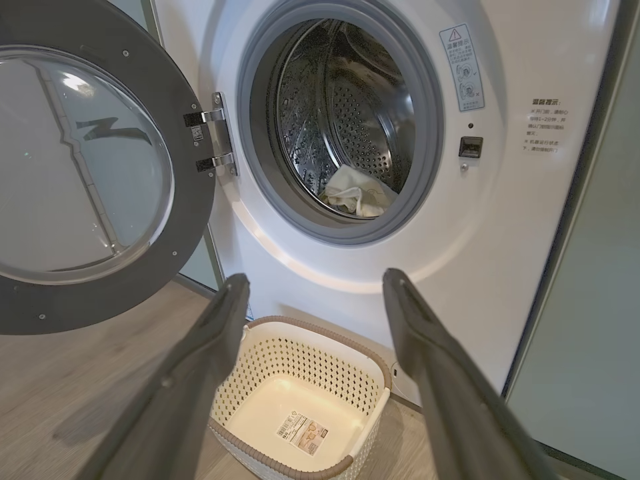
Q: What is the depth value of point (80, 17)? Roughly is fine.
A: 375 mm
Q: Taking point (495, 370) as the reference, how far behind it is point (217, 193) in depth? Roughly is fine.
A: 193 mm
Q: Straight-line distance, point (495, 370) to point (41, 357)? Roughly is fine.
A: 1038 mm
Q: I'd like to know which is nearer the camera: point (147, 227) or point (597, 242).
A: Point (597, 242)
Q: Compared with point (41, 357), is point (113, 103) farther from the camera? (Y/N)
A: N
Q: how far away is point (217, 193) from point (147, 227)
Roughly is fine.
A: 161 mm
